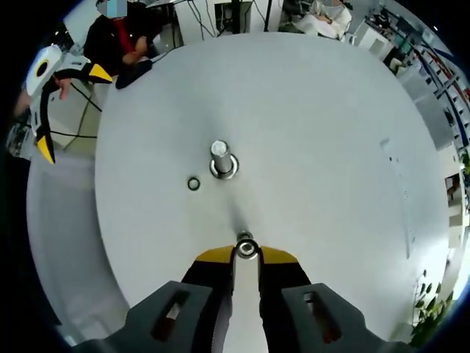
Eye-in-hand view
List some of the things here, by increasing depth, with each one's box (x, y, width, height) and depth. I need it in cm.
metal ring: [236, 238, 24, 22]; 12.4 cm
metal ring: [210, 154, 29, 26]; 18.9 cm

